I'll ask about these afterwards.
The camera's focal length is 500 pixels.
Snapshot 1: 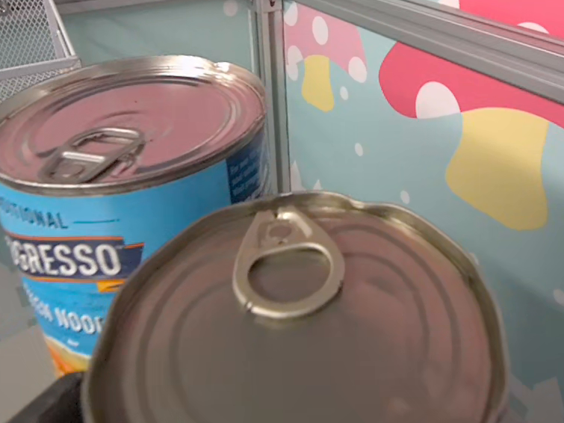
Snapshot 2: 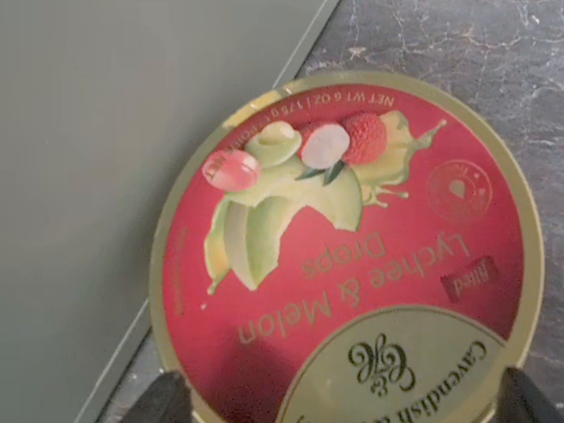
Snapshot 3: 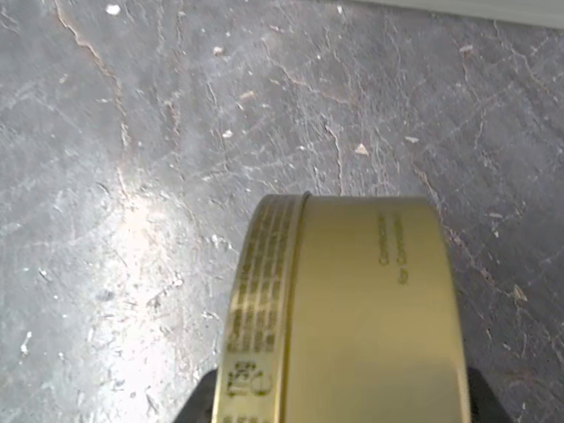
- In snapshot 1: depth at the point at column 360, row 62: 526 mm.
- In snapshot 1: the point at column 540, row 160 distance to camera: 371 mm.
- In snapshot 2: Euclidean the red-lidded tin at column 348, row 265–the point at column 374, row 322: 14 mm.
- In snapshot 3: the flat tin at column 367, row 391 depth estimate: 85 mm.
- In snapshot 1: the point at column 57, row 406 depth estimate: 96 mm.
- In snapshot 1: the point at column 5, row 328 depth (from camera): 687 mm.
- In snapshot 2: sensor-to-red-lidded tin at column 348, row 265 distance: 126 mm.
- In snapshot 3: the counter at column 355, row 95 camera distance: 244 mm.
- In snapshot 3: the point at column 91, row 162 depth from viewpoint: 267 mm.
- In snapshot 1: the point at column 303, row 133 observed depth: 682 mm.
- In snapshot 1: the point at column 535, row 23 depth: 332 mm.
